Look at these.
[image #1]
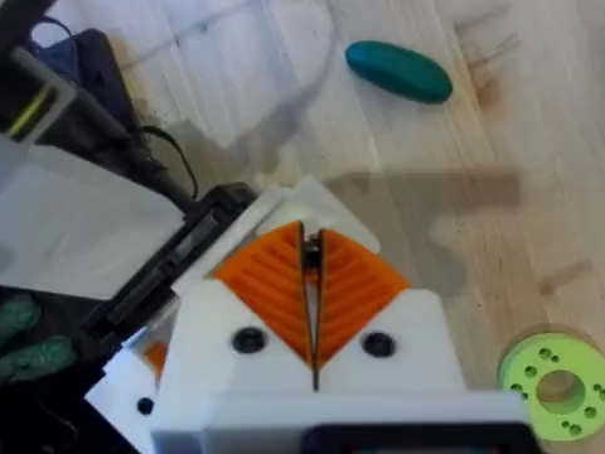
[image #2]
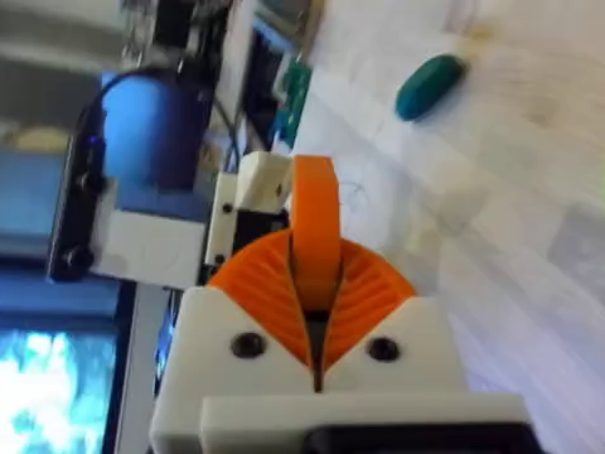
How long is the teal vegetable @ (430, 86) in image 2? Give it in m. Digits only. 0.083
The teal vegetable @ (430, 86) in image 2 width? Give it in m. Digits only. 0.037
